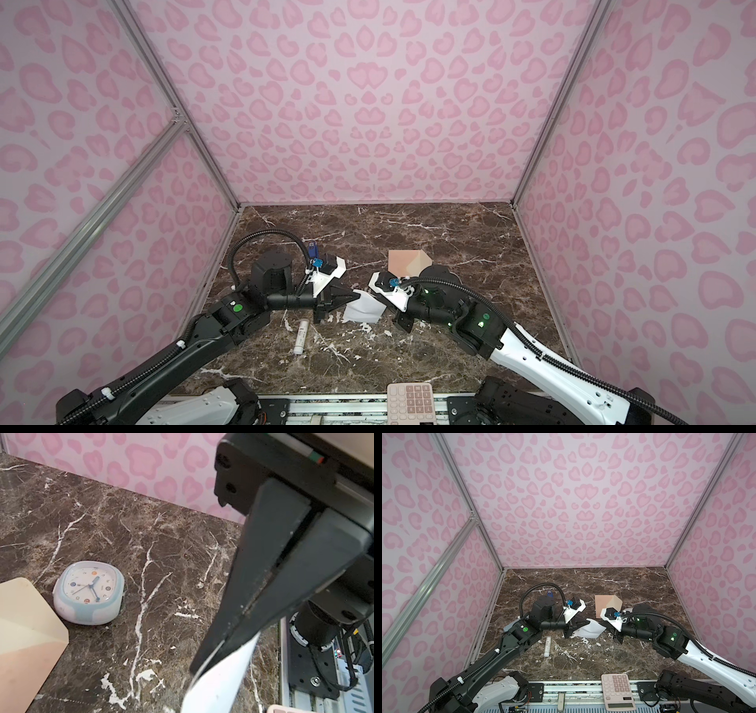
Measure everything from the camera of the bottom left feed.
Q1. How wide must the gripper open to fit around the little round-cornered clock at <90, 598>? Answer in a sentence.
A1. The little round-cornered clock at <90, 598> is approximately 9.7 cm in width.

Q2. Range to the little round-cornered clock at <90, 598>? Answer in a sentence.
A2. Relative to the camera, the little round-cornered clock at <90, 598> sits at a depth of 42.9 cm.

